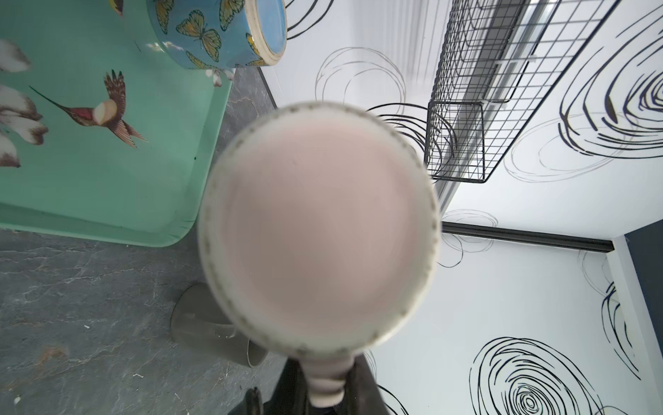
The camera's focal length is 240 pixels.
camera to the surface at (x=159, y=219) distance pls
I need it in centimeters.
The depth is 26.7 centimeters.
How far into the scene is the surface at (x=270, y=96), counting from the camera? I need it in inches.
The surface at (x=270, y=96) sits about 20.0 inches away.
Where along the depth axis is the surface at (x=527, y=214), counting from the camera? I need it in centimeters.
Roughly 72.9 centimeters from the viewpoint.
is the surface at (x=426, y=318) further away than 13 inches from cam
yes
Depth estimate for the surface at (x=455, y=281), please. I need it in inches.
Its depth is about 31.6 inches.
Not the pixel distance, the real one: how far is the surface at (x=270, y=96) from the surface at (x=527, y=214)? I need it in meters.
approx 0.790 meters
